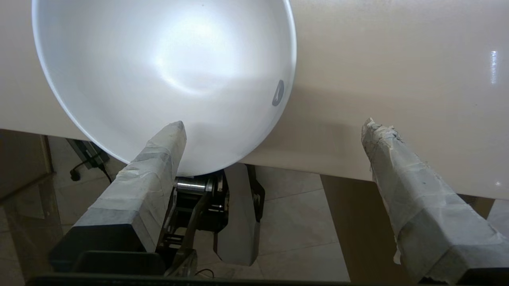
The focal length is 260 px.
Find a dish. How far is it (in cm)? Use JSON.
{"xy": [166, 75], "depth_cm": 15.8}
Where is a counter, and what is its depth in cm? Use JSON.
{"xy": [377, 59], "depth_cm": 16.1}
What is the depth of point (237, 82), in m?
0.15
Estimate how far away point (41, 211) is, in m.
1.46
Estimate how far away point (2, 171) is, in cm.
109.1
